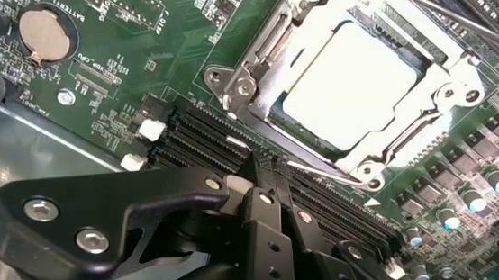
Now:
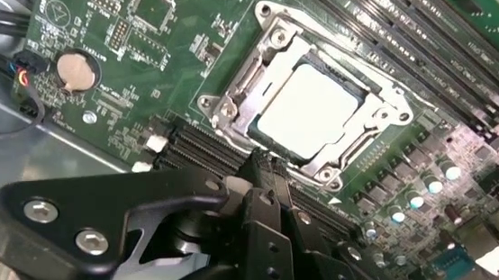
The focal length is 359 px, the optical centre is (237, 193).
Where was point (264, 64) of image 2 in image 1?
[294, 23]
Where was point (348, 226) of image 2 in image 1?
[387, 233]
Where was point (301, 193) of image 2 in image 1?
[331, 192]
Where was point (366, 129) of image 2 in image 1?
[422, 112]
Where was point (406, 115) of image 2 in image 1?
[475, 94]
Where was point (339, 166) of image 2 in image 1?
[383, 159]
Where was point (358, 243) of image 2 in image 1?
[400, 254]
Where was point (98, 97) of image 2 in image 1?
[76, 70]
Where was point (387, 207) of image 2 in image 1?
[437, 210]
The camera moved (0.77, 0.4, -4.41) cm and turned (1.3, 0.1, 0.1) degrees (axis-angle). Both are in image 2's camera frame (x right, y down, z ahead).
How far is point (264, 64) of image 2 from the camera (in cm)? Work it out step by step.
In image 1: (294, 23)
Lens distortion: small
With the camera's turn undone = (294, 23) rotated by (-1.3, -0.1, -0.1) degrees = (292, 33)
Parallax in y = 33 - 64 = -31 px
Pixels from centre = 33 - 193 = -160 px
Depth = (focal length * move down - pixels from centre * move ahead) / parallax = (359 * 0.4 - (-160) * (-4.41)) / (-31) = (143.6 - 705.6) / (-31) = -562 / (-31) = 18.1 cm
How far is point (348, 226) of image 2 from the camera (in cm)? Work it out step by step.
In image 1: (387, 233)
Lens distortion: small
With the camera's turn undone = (387, 233) rotated by (-1.3, -0.1, -0.1) degrees = (387, 241)
Parallax in x = 387 - 348 = 39 px
Pixels from centre = 387 - 237 = 150 px
Depth = (focal length * move right - pixels from centre * move ahead) / parallax = (359 * 0.77 - 150 * (-4.41)) / 39 = (276.43 - (-661.5)) / 39 = 937.93 / 39 = 24.0 cm
